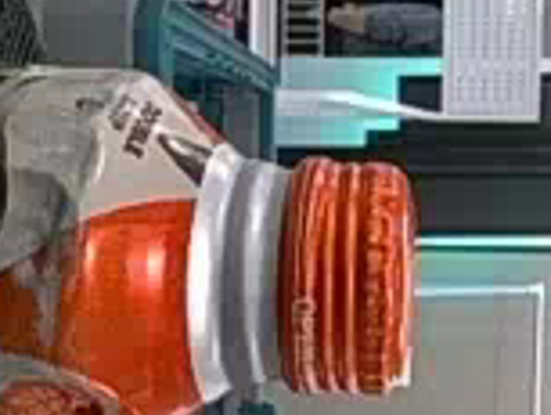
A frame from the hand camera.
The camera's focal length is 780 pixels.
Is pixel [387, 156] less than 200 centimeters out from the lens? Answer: yes
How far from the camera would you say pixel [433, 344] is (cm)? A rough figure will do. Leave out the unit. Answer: 232
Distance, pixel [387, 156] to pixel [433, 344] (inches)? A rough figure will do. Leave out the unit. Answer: 38
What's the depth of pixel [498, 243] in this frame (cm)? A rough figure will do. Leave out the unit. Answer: 232
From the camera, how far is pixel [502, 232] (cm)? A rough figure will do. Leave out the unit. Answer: 165
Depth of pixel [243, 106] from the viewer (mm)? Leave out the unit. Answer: 587
